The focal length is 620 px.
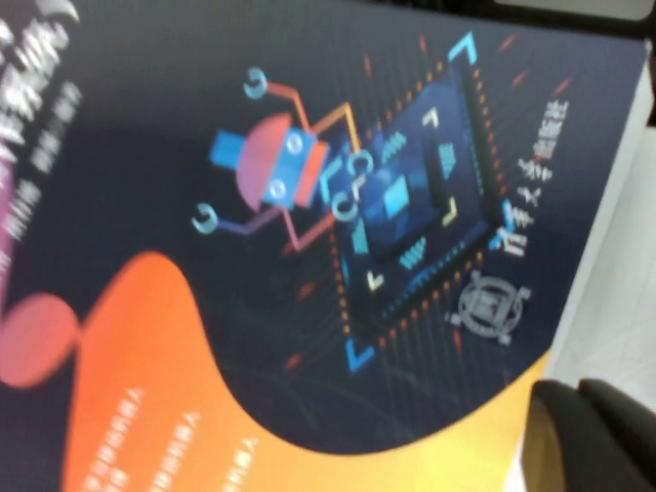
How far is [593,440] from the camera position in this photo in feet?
0.30

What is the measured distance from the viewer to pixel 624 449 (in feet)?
0.30

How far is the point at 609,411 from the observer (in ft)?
0.33

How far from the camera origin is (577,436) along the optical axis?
3.69 inches

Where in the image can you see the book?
(309,267)

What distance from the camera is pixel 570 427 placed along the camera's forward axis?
3.80 inches

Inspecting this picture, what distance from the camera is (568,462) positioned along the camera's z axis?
9.0cm

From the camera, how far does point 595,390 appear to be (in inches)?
4.30
